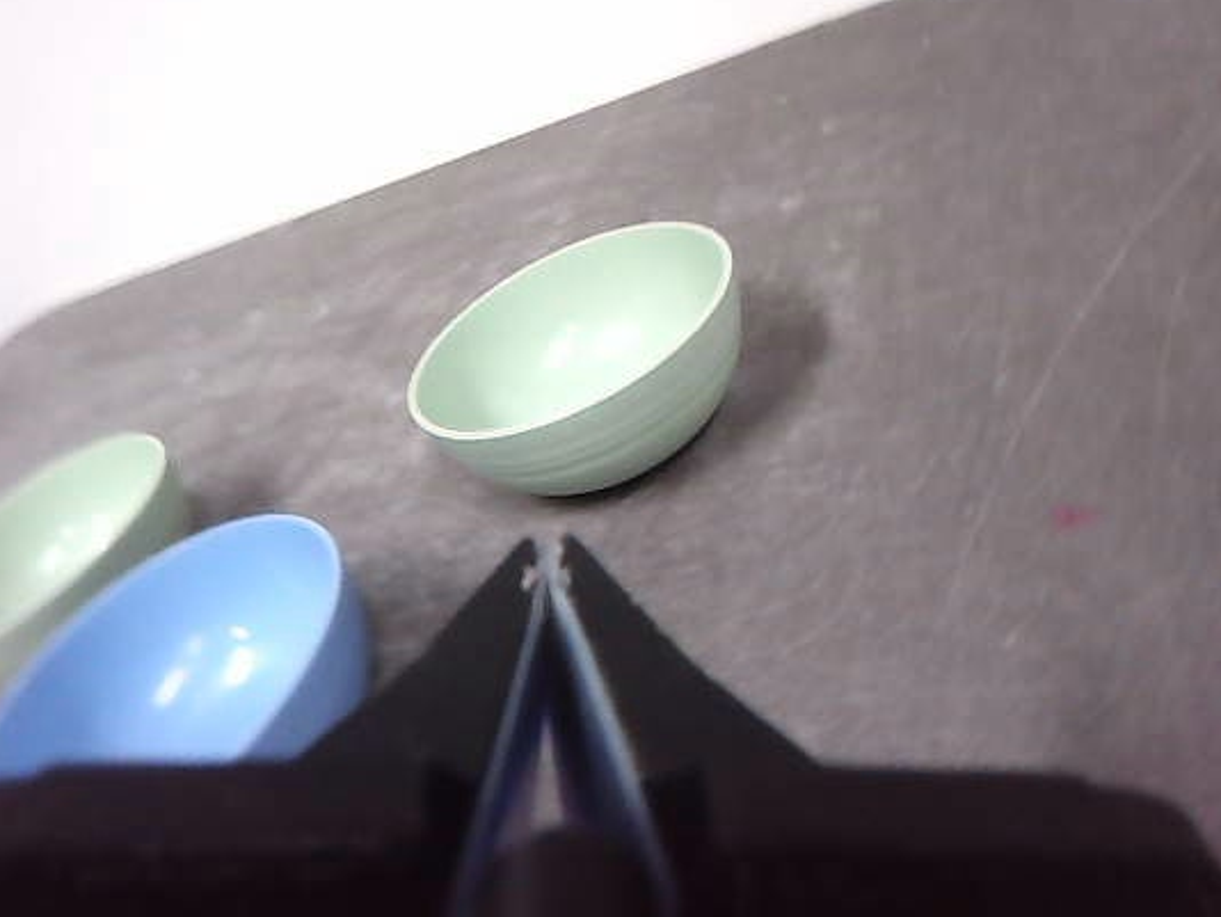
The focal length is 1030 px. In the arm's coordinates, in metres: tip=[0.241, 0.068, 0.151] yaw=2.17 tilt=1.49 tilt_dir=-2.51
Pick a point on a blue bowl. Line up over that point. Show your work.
Blue bowl: pixel (177, 668)
Spot straight below the gripper: below the picture
Offset right in the picture ≈ -0.203 m
Offset up in the picture ≈ 0.188 m
Picture right, in the arm's axes = (cos(yaw), sin(yaw)) = (cos(2.17), sin(2.17)) = (-0.564, 0.826)
Picture up, in the arm's axes = (-sin(yaw), cos(yaw)) = (-0.826, -0.564)
Move = offset right × picture right + offset up × picture up = -0.203 × (-0.564, 0.826) + 0.188 × (-0.826, -0.564) = (-0.041, -0.274) m
New position = tip + move = (0.241, 0.068) + (-0.041, -0.274) = (0.200, -0.206) m
Distance to move = √((-0.041)² + (-0.274)²) = 0.277 m
Lined up to begin with (within 0.02 m)? 0.277 ≥ 0.02, so no
